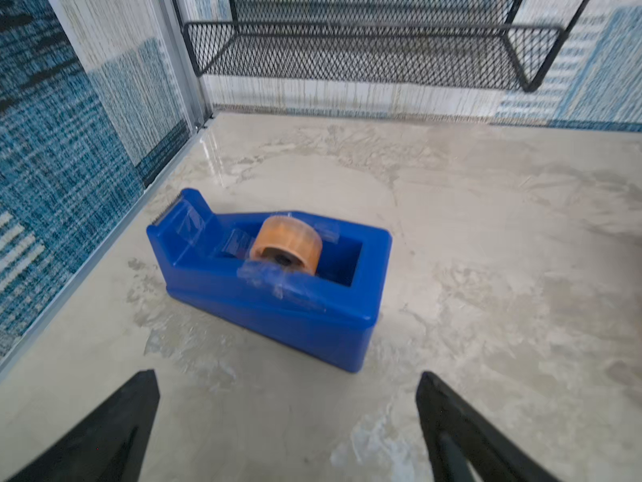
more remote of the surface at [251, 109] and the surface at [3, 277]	the surface at [251, 109]
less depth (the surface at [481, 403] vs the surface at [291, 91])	the surface at [481, 403]
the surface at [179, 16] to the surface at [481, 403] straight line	19.5 inches
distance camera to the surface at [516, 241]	9.7 inches
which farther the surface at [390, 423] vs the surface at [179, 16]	the surface at [179, 16]
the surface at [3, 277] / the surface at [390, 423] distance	12.7 inches
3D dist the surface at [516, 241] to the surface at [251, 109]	14.4 inches
